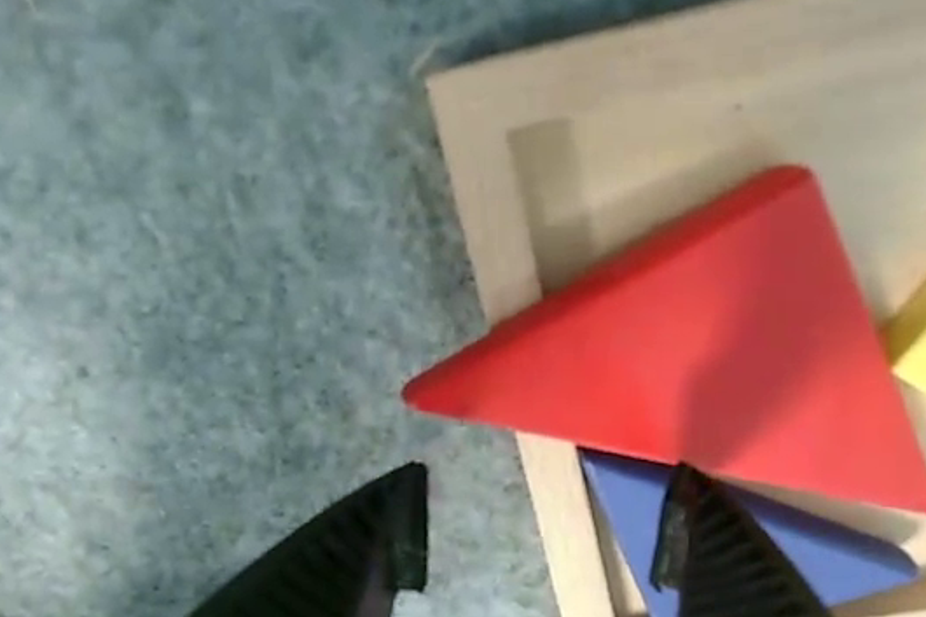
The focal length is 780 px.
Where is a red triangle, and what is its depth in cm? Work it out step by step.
Position in the image: (717, 348)
Edge pixels: (670, 462), (719, 198)
Size in pixels = sqrt((719 - 670)**2 + (462 - 198)**2) = 269 px
Physical size ~ 4.2 cm
Depth = focal length * physical size / size in pixels = 780 * 4.2 / 269 = 12.2 cm
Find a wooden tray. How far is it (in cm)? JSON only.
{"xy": [876, 77], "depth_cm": 11.4}
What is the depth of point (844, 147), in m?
0.119
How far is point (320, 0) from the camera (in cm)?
11.4
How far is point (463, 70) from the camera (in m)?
0.109
